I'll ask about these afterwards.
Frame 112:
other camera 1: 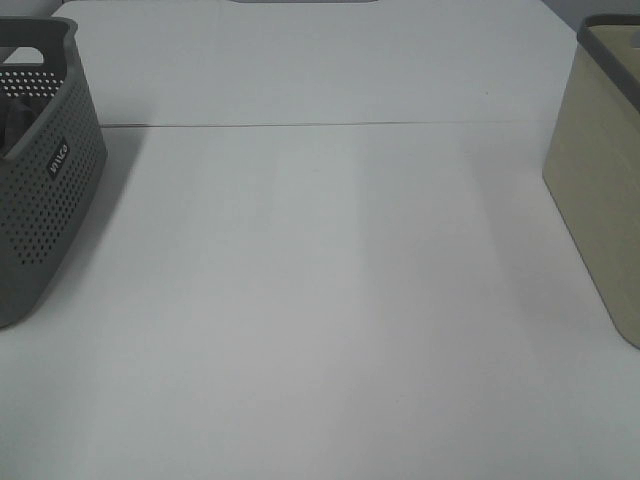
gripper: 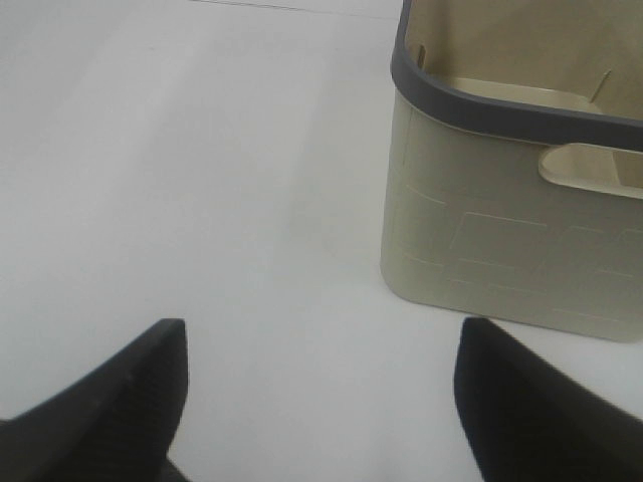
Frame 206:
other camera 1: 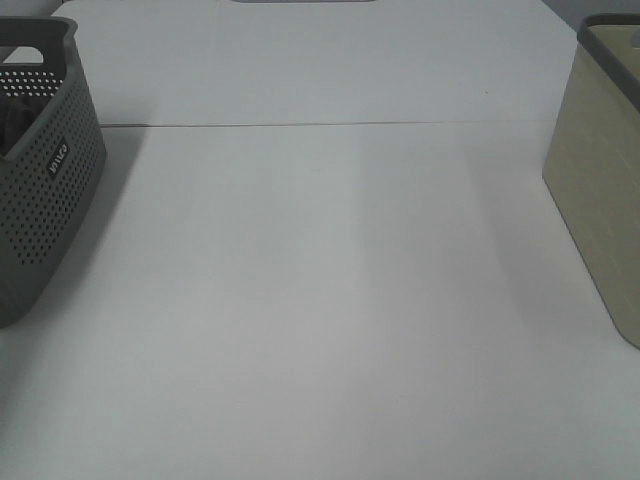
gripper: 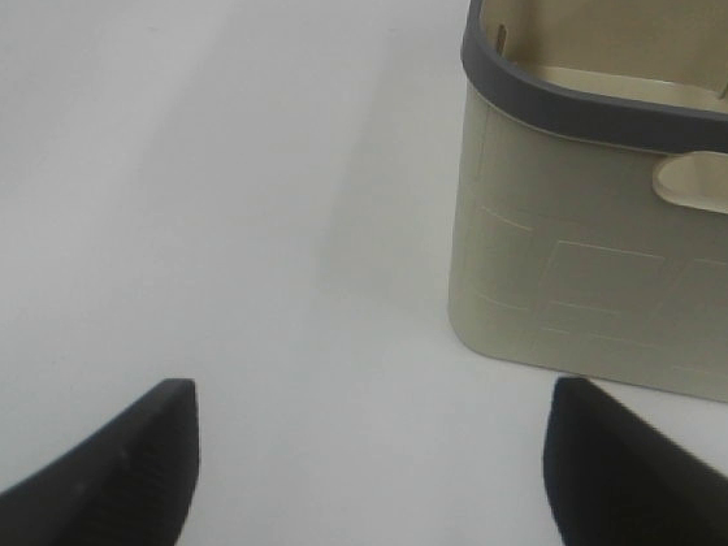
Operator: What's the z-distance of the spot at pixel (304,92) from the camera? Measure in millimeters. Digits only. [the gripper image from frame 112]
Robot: 566
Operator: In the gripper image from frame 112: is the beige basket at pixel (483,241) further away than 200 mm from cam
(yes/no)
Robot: yes
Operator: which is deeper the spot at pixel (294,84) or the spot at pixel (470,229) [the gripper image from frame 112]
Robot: spot at pixel (294,84)
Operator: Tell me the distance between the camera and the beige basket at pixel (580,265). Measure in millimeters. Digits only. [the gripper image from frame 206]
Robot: 303
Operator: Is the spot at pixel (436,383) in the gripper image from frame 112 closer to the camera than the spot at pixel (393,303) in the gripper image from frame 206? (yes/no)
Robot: yes
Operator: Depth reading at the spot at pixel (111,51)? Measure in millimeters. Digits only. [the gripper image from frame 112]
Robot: 599
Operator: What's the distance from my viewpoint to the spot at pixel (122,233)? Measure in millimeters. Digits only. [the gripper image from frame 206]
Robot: 456
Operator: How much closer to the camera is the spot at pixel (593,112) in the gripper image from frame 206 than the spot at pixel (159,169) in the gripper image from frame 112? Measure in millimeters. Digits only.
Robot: 257
